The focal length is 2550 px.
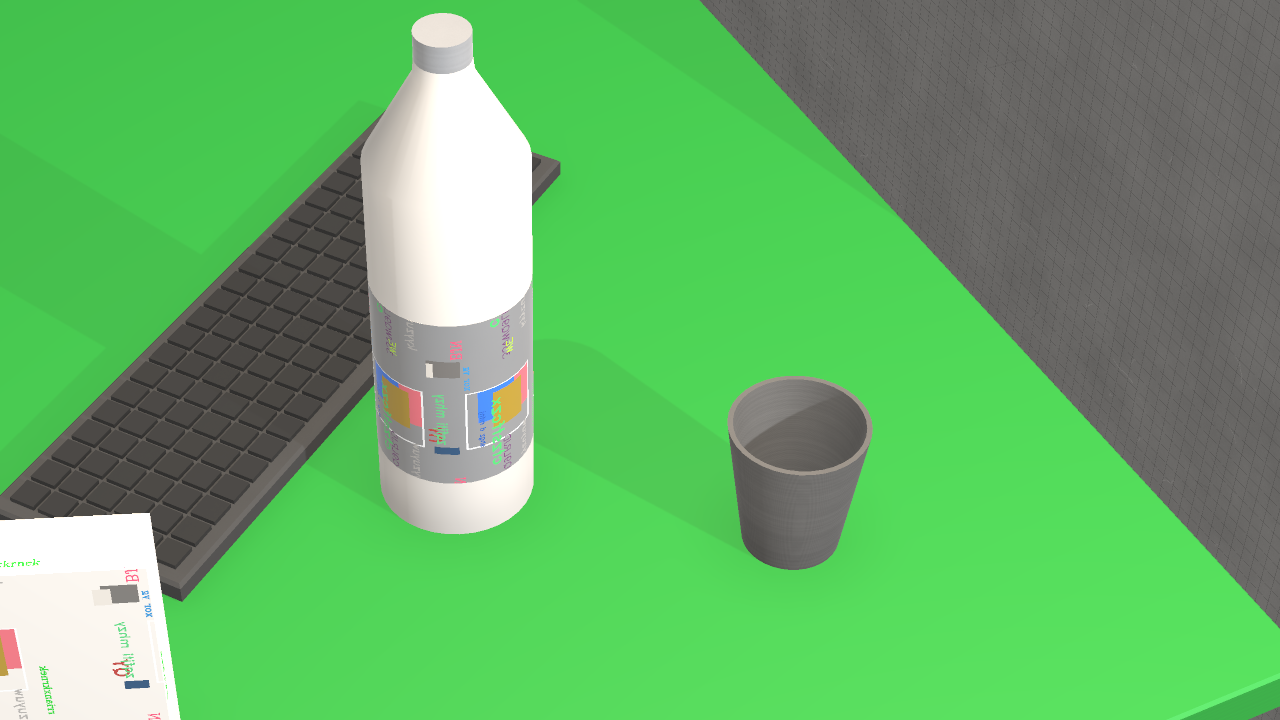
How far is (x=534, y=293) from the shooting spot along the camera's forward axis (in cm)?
159.4

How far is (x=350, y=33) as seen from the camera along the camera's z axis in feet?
5.91

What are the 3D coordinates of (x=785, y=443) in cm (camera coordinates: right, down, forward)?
(8.2, 4.7, 143.7)

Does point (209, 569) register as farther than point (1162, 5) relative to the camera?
No

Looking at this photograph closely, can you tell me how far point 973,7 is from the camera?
67.28 inches

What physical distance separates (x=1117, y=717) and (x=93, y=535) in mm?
541

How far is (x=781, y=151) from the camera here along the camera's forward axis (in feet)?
5.61

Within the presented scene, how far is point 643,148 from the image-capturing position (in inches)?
67.26

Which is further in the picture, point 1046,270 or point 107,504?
point 1046,270

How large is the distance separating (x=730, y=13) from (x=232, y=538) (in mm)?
795

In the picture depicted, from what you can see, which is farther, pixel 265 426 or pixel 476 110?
pixel 265 426

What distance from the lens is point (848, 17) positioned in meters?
1.87

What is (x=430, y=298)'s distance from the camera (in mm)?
1322

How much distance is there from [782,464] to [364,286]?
298 millimetres

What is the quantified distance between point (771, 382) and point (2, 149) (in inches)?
23.17

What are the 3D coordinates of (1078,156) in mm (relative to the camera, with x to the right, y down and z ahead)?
(282, -131, 1645)

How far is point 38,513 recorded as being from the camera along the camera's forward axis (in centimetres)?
142.2

